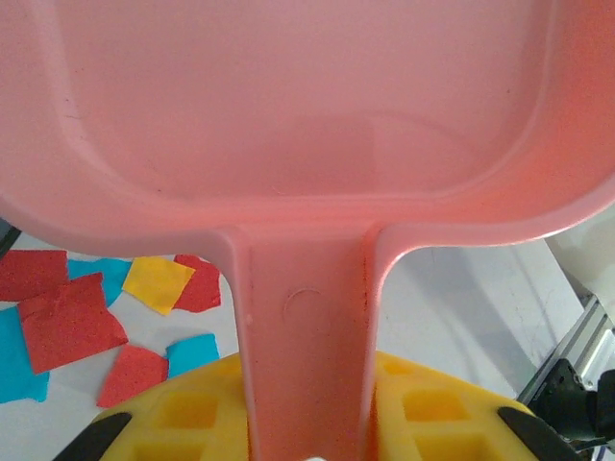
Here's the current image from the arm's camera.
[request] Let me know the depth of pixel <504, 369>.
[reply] 0.535 m
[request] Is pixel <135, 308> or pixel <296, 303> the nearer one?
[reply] pixel <296, 303>
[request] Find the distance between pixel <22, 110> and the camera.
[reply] 0.079 m
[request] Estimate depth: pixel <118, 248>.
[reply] 0.060 m
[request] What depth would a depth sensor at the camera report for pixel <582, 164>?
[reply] 0.072 m
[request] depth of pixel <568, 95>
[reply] 0.084 m
